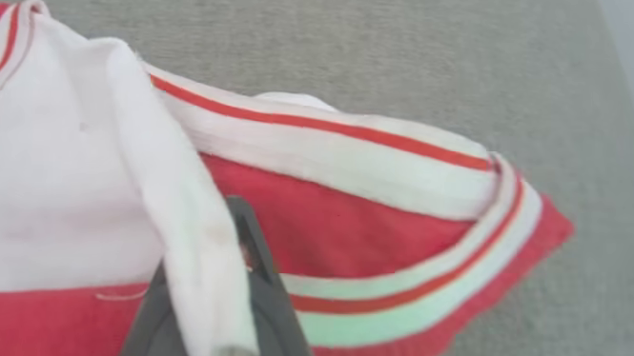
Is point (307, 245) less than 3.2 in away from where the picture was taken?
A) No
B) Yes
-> A
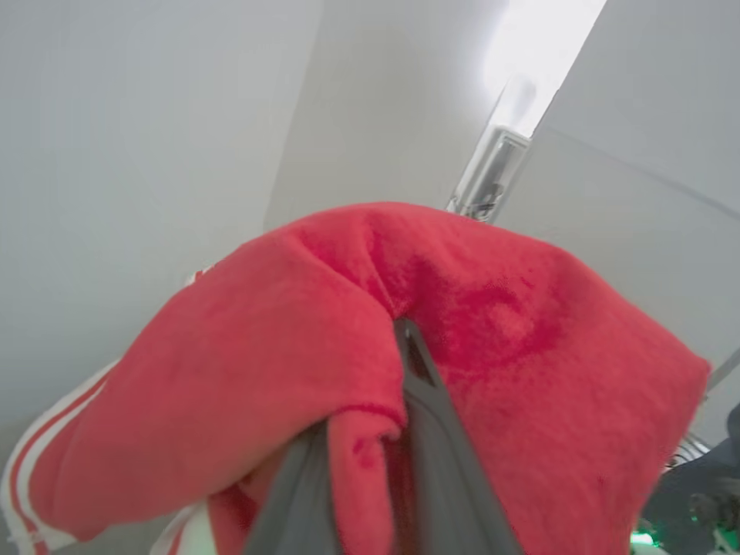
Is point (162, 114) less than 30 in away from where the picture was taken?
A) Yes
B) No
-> A
